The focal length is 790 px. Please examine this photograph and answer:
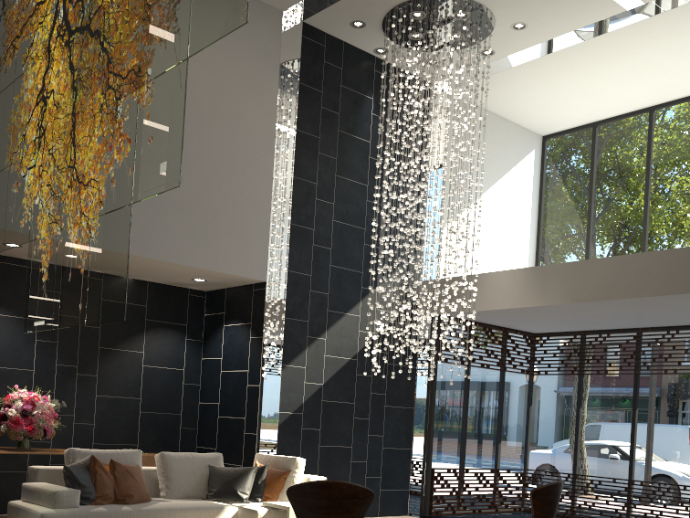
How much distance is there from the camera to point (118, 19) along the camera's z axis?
4.30 metres

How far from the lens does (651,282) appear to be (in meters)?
8.89

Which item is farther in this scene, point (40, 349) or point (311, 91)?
point (311, 91)

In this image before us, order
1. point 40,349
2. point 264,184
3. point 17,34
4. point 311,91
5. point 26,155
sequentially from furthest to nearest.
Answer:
point 311,91, point 264,184, point 40,349, point 17,34, point 26,155

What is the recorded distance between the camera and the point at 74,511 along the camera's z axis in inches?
227

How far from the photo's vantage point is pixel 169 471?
699 cm

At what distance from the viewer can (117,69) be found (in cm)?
422

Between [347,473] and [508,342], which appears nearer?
[347,473]

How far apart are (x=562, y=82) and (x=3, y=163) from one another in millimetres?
8053

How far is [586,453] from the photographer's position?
37.7ft

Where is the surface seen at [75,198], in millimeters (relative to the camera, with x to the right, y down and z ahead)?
(-1489, -326, 4416)

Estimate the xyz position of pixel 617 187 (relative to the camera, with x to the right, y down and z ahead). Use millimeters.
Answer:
(3953, -977, 12099)

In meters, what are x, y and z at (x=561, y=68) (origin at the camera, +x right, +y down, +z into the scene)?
(2.76, -2.37, 10.93)

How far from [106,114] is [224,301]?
5.67 meters

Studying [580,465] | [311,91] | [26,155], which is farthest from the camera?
[580,465]

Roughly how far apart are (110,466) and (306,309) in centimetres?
370

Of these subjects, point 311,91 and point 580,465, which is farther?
point 580,465

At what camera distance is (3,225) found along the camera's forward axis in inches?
208

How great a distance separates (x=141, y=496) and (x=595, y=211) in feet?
27.7

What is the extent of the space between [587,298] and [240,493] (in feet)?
15.7

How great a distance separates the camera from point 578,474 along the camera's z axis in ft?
37.5

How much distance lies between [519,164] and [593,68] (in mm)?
2150

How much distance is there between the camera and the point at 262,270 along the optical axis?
9169mm
